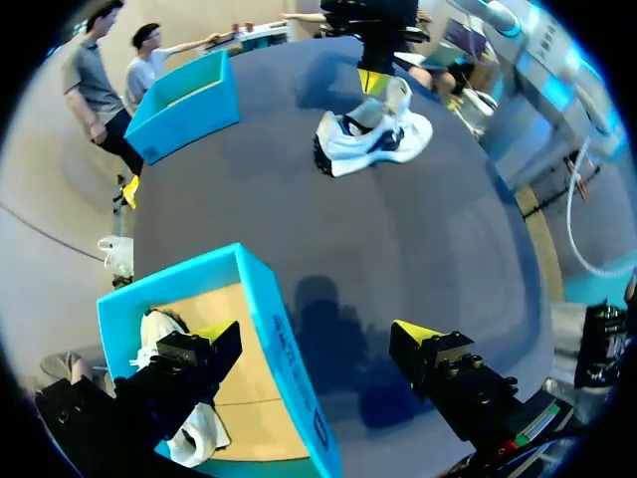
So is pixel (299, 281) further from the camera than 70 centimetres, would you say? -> nope
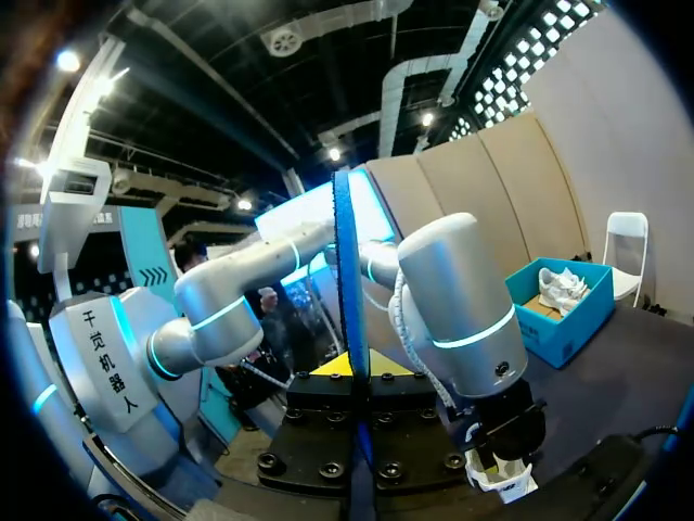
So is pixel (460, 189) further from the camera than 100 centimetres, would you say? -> yep
